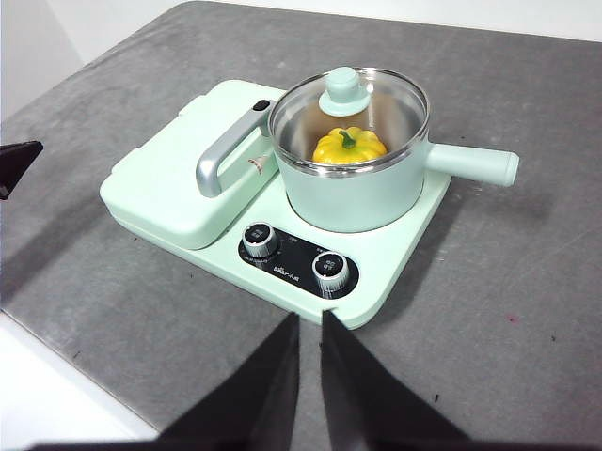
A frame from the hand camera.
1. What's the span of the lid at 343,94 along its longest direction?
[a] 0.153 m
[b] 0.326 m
a
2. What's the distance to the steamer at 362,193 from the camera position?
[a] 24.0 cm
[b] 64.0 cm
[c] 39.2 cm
c
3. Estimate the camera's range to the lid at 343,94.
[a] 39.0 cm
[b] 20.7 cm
a
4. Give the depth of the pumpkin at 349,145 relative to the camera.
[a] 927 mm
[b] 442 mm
b
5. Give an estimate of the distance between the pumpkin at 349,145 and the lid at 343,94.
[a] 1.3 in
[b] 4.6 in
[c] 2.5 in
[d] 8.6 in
c
